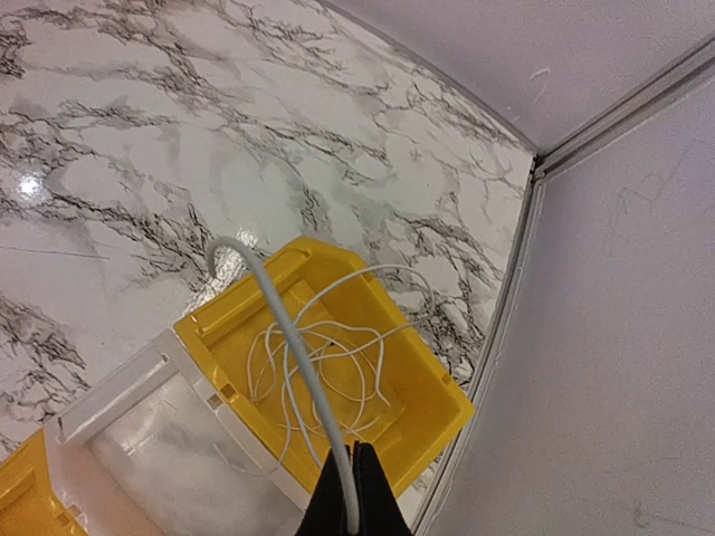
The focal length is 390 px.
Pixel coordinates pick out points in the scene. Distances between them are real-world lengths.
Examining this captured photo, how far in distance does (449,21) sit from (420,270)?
0.327 meters

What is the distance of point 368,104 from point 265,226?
188 millimetres

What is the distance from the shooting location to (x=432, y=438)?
0.236 metres

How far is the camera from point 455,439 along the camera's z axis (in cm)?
34.7

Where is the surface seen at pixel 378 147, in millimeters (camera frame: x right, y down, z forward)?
(31, -120, 383)

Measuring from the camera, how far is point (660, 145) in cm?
31.5

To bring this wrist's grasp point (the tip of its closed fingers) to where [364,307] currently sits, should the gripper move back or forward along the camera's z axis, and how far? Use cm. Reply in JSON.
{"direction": "forward", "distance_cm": 17.0}

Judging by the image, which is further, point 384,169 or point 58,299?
point 384,169

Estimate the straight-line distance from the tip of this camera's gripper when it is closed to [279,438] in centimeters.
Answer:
12.2

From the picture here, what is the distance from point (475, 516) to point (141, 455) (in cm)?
28.6

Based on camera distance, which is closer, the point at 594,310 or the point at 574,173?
the point at 594,310

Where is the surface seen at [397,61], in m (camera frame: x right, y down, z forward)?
(0.062, -0.256, 0.439)

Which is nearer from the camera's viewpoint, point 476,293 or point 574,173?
point 476,293

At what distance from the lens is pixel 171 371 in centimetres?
22.8

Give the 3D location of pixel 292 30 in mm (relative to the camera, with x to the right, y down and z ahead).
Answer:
(-67, -277, 397)

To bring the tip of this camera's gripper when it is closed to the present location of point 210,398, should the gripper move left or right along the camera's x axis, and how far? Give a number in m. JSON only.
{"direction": "left", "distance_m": 0.078}

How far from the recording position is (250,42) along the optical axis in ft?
1.215

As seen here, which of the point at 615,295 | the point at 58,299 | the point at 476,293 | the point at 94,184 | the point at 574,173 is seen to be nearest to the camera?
the point at 58,299

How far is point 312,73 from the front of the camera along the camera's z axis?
1.262 ft

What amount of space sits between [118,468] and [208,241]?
192 millimetres

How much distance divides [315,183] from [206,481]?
10.52 inches

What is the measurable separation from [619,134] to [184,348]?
1.737 feet

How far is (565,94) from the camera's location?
0.419m

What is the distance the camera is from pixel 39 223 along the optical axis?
0.808 ft

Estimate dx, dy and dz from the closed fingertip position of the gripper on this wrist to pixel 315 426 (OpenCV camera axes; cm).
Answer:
(-2.6, 7.3, 18.5)

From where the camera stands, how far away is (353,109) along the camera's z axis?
0.388m

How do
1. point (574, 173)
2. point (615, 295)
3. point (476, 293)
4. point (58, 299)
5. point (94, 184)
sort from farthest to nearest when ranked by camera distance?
point (574, 173) > point (476, 293) > point (615, 295) > point (94, 184) > point (58, 299)
